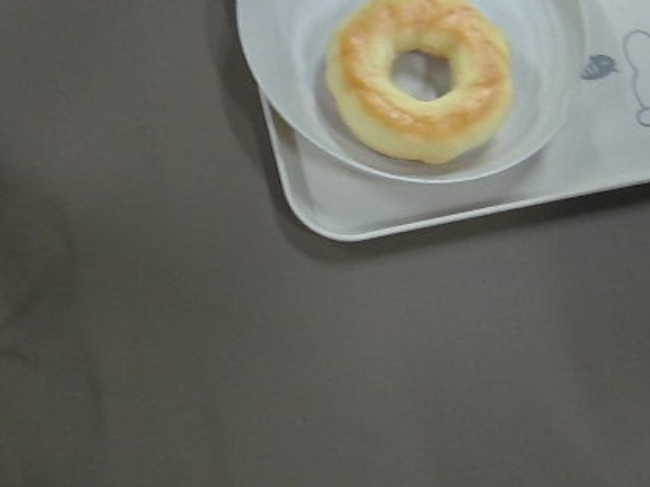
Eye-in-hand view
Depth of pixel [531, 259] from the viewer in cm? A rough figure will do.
41

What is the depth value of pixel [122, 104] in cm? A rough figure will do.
41

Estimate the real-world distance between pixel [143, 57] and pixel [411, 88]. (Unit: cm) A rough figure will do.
16

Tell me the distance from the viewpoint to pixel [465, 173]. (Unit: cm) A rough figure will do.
41

